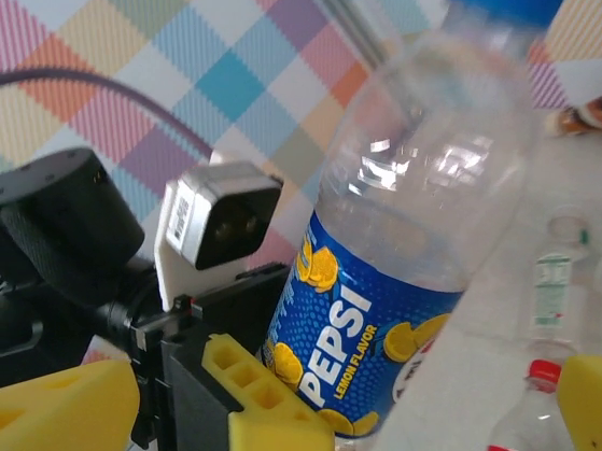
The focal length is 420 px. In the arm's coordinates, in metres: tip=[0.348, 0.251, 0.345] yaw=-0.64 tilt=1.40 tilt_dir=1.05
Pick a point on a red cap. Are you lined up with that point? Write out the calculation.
Red cap: at (544, 369)
Going straight down, the gripper lands: below the picture
Gap right in the picture ≈ 0.003 m
Gap up in the picture ≈ 0.148 m
Picture right, in the arm's axes = (cos(yaw), sin(yaw)) = (cos(-0.64), sin(-0.64)) = (0.802, -0.597)
Picture up, in the arm's axes = (-sin(yaw), cos(yaw)) = (0.597, 0.802)
Move = gap right · picture right + gap up · picture up = 0.003 · (0.802, -0.597) + 0.148 · (0.597, 0.802) = (0.091, 0.117) m
Goal = tip + move = (0.348, 0.251) + (0.091, 0.117) = (0.439, 0.368) m
Distance to move = √(0.091² + 0.117²) = 0.148 m
Lined up (within 0.02 m)? 0.148 ≥ 0.02, so no
